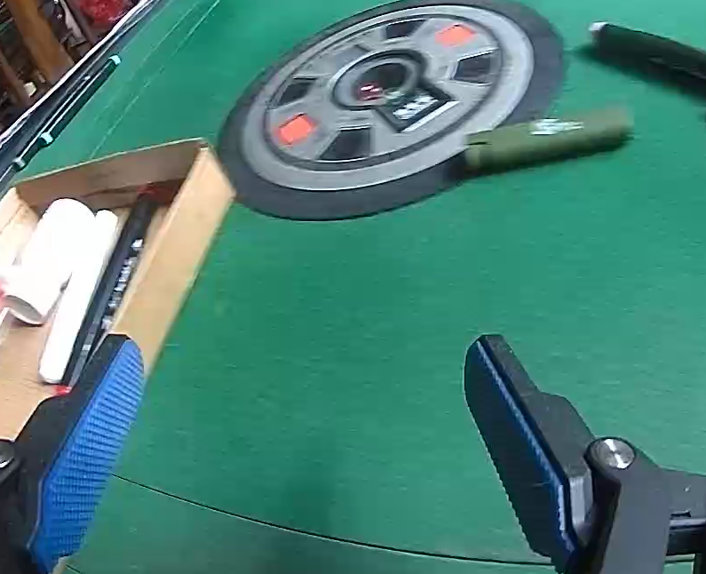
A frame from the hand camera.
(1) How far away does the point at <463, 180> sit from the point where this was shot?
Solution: 25.5 centimetres
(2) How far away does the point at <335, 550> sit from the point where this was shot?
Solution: 17.1 centimetres
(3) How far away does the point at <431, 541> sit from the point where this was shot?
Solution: 16.3 centimetres
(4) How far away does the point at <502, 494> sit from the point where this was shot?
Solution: 16.4 centimetres
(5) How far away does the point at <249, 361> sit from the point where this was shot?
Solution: 23.4 centimetres
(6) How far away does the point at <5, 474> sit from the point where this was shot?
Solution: 6.8 centimetres
